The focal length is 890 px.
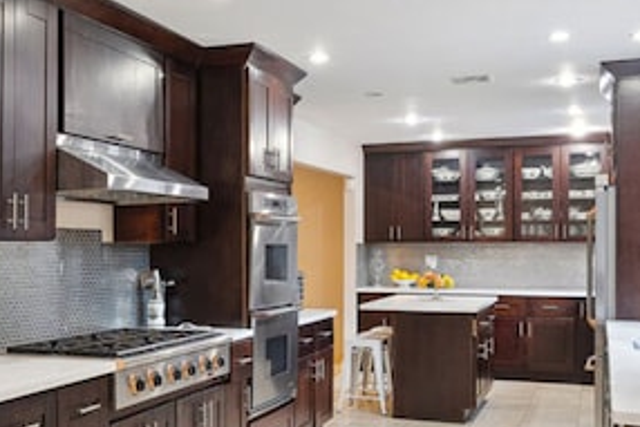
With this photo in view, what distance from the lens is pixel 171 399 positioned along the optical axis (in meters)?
3.98

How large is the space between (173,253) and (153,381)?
4.72 ft

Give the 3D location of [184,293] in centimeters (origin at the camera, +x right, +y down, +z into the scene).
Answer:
(-78, 46, 505)

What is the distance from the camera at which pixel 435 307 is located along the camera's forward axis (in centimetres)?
707

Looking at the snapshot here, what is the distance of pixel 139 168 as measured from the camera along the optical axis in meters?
4.19

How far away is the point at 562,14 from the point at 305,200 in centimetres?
567

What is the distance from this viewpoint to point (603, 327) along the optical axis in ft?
18.5

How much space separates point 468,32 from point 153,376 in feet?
8.21

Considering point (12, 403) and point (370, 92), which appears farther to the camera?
point (370, 92)

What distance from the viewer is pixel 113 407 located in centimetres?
346

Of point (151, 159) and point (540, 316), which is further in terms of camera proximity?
point (540, 316)

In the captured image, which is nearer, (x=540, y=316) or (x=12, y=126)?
(x=12, y=126)

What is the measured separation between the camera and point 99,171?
12.0 ft

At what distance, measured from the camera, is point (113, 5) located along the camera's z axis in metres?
4.10

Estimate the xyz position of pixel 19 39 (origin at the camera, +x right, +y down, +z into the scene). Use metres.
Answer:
(-1.20, -0.70, 3.47)

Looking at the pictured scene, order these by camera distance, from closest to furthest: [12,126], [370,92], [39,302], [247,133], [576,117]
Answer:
1. [12,126]
2. [39,302]
3. [247,133]
4. [370,92]
5. [576,117]

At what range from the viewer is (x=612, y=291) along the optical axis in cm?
580

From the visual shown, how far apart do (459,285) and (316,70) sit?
494 cm

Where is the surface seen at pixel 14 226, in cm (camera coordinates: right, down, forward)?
(-121, 5, 340)

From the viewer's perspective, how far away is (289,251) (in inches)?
221

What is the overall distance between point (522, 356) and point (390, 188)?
7.59 feet

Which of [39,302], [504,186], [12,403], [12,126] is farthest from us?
[504,186]

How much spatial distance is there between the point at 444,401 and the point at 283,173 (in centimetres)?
242
